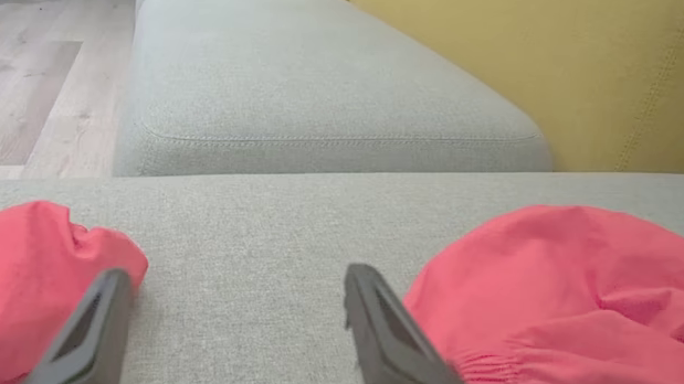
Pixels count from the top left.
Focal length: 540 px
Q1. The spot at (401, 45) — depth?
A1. Approx. 0.986 metres

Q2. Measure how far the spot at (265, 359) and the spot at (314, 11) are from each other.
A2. Approx. 1.020 metres

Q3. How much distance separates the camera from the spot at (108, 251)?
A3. Approx. 0.236 metres

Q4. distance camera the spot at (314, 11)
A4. Approx. 1.169 metres

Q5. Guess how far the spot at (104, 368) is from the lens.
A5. Approx. 0.075 metres

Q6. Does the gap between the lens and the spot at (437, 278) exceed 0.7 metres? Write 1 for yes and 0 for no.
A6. 0

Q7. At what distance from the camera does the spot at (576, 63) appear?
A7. Approx. 0.795 metres

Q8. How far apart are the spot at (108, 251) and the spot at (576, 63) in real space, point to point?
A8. Approx. 0.721 metres

